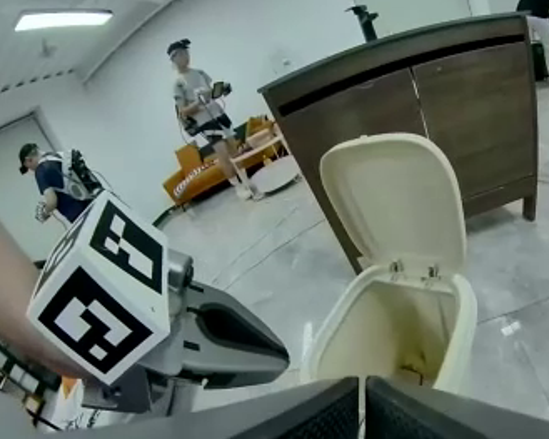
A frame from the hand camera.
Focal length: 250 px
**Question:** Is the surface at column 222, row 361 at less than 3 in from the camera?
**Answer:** no

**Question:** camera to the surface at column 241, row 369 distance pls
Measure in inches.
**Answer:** 7.2 in

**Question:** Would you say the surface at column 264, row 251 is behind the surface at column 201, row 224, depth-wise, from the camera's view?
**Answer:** no

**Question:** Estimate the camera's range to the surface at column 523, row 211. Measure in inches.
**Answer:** 26.8 in

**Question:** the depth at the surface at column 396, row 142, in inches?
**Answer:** 9.3 in

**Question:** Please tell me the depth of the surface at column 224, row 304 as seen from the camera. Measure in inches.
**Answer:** 9.0 in

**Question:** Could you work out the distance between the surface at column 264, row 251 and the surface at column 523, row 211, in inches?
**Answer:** 55.1 in

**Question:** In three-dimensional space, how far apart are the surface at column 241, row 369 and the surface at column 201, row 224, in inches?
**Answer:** 110.9 in

